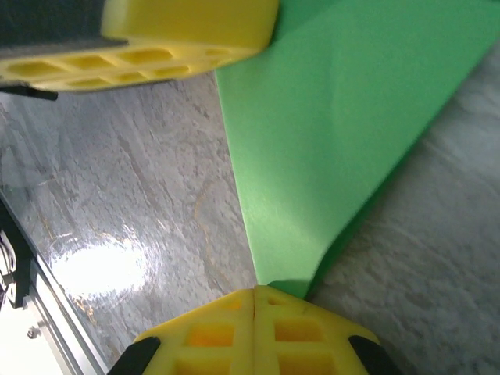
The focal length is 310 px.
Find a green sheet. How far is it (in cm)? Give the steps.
Location: (326, 109)
Edges: (260, 54), (401, 157)
Size in the image = √((401 − 260)² + (157 − 54)²) = 175 px
Physical size ≈ 4.2 cm
Distance from the camera = focal length × physical size ÷ size in the image = 310 × 4.2 ÷ 175 = 7.4 cm
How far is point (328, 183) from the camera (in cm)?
7.2
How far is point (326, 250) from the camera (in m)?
0.077
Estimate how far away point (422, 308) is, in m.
0.067
